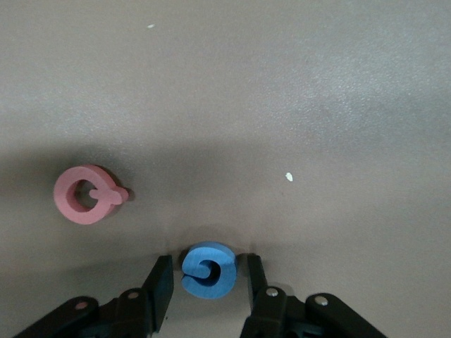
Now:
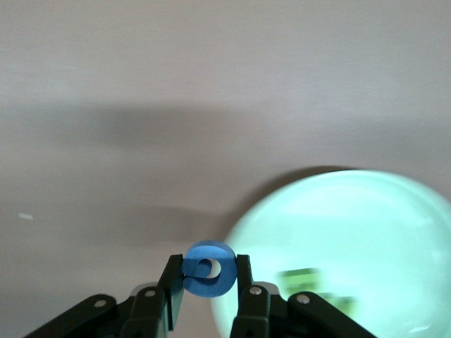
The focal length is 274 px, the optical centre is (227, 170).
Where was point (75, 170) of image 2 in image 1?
[372, 85]
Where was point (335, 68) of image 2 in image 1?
out of view
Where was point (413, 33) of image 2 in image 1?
out of view
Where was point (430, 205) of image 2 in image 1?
out of view
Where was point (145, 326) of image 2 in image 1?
on the gripper
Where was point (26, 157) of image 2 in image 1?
[293, 81]
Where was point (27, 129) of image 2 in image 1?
[295, 36]
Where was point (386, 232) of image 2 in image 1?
out of view
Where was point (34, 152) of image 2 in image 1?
[305, 70]
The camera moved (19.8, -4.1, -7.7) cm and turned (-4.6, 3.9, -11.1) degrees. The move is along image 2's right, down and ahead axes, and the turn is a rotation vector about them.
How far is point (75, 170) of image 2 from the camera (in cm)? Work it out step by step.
In image 1: (372, 85)
Lens distortion: small
With the camera's turn undone = (372, 85) rotated by (4.6, -3.9, 11.1) degrees = (368, 92)
Disparity in x = 368 - 75 = 293 px
Pixels from centre = 368 - 227 = 141 px
Depth = (focal length * move right - pixels from centre * move ahead) / disparity = (274 * 19.8 - 141 * (-7.7)) / 293 = (5425.2 - (-1085.7)) / 293 = 6510.9 / 293 = 22.2 cm
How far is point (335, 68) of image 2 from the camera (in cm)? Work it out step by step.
In image 1: out of view, so can't triangulate
Estimated depth: about 20.2 cm
